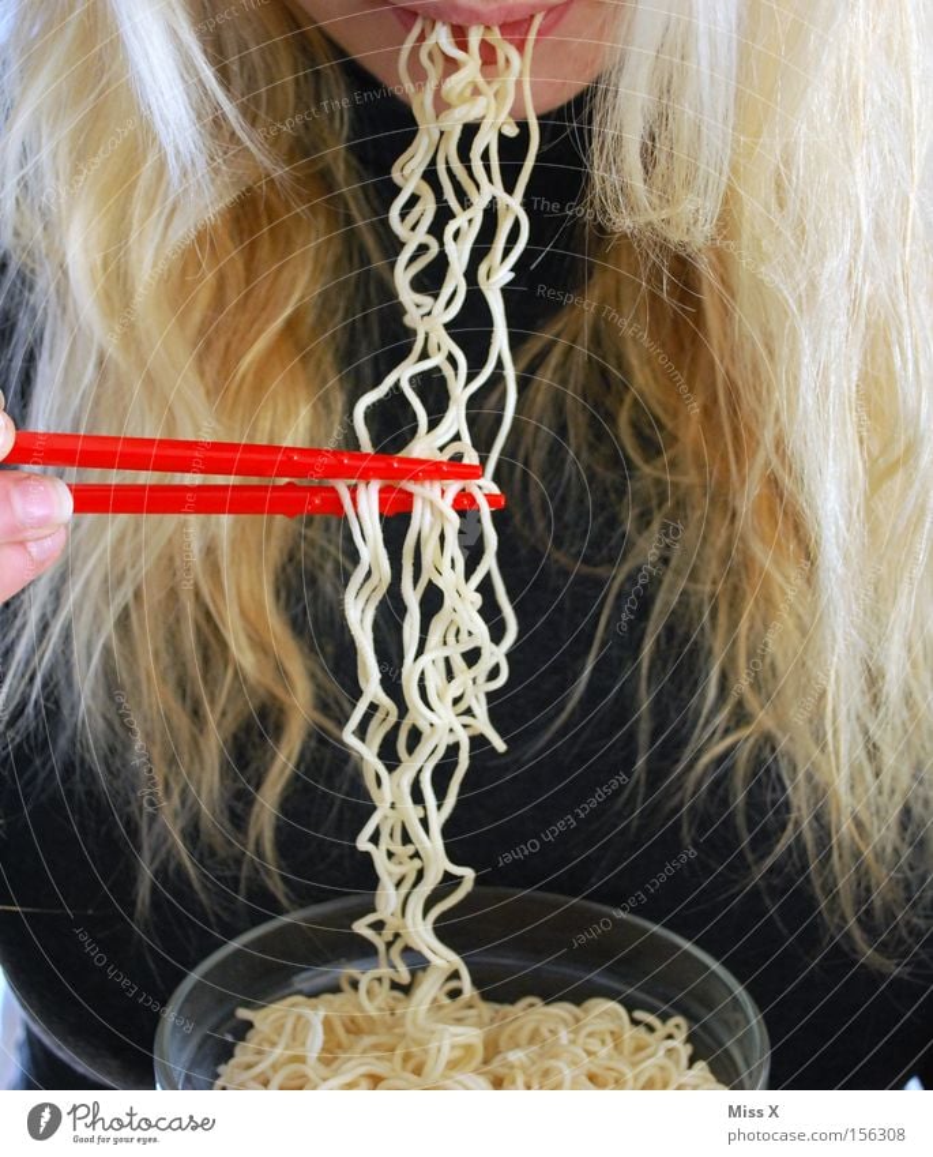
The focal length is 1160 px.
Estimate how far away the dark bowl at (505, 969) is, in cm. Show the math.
Endpoints: (160, 1023), (764, 1023)
Actual size ≈ 28.0 cm
Size in the image = 764 - 160 = 604 px
Depth = focal length · actual size / size in the image = 1160 · 28.0 / 604 = 53.8 cm
